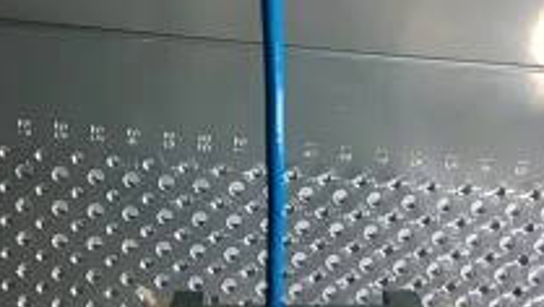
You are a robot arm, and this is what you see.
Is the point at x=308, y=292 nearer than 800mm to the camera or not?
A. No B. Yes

B. Yes

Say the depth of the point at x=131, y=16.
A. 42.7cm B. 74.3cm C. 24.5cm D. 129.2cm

A. 42.7cm

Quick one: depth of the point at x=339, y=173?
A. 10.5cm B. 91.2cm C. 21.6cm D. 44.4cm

D. 44.4cm

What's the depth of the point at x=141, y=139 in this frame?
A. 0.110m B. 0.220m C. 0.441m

C. 0.441m

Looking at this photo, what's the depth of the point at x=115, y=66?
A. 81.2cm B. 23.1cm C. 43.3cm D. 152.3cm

C. 43.3cm

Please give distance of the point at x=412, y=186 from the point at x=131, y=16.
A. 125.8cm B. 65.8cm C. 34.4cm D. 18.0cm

D. 18.0cm

